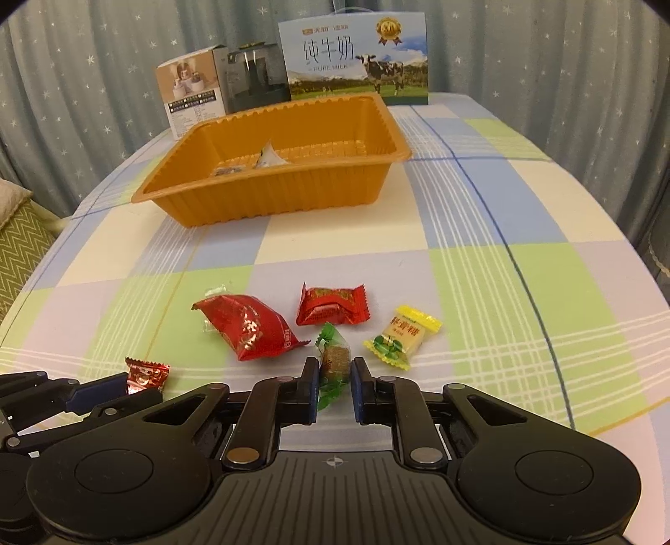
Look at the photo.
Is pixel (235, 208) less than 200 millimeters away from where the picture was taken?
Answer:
No.
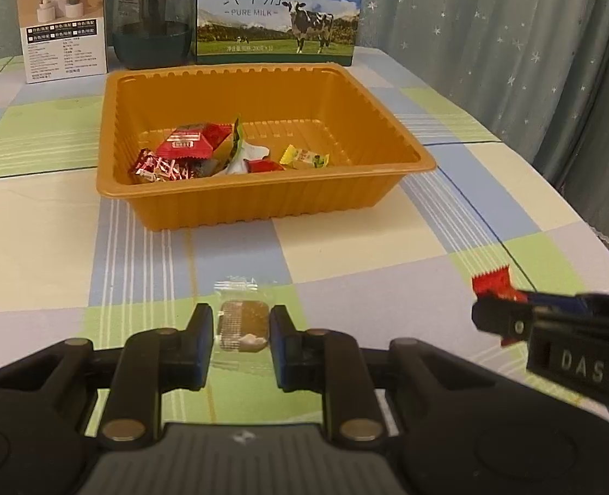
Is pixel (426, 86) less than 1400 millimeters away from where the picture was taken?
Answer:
Yes.
